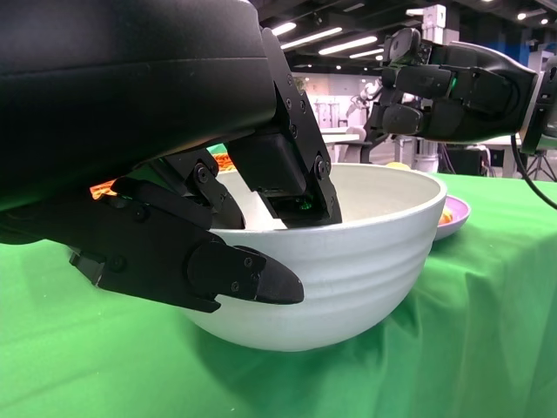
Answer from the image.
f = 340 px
Depth reading at the spot at pixel column 444, row 254, in centimeters? A rough figure will do. 33cm
In the actual world, the spot at pixel column 332, row 365 is how far from the spot at pixel column 444, row 254, in centimeters? A rough figure will do. 19cm
Compare the depth of the spot at pixel column 61, row 336 and the spot at pixel column 332, row 365. Which is farther? the spot at pixel column 61, row 336
Of the spot at pixel column 526, row 300 and the spot at pixel column 332, row 24, which is a longer way from the camera? the spot at pixel column 332, row 24
How far does the spot at pixel column 457, row 164 sit from the spot at pixel column 332, row 24, in centimeters? A rough figure will do. 446cm
